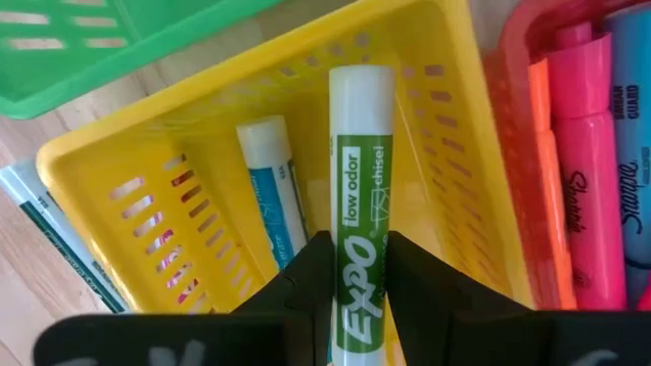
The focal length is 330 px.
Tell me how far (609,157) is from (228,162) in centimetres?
14.1

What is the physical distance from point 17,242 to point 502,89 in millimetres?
231

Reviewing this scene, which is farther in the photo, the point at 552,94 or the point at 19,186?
the point at 19,186

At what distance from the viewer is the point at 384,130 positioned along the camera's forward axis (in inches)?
3.38

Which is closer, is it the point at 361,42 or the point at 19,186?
the point at 361,42

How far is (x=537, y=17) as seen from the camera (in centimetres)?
10.2

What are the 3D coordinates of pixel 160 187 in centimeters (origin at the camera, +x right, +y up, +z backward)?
(-6.1, -0.2, -12.2)

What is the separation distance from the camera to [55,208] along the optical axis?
0.145m

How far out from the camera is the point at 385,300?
0.323 ft

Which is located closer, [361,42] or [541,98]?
[361,42]

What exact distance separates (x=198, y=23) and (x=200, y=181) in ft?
0.278

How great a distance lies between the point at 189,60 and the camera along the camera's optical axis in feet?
0.424

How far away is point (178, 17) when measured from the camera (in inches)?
4.80

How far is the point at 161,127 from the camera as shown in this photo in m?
0.098

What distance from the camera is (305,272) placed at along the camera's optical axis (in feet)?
0.244

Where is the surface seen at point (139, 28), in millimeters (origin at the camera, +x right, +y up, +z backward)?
(-70, 58, -124)

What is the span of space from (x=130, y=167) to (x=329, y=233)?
0.070 meters

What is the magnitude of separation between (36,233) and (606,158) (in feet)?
0.810

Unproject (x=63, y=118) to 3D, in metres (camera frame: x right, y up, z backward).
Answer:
(-0.113, 0.028, -0.142)

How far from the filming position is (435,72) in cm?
8.7

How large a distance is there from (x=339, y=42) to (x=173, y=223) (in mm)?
90

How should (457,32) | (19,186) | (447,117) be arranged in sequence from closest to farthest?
(457,32)
(447,117)
(19,186)

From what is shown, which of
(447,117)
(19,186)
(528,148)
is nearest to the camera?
(447,117)
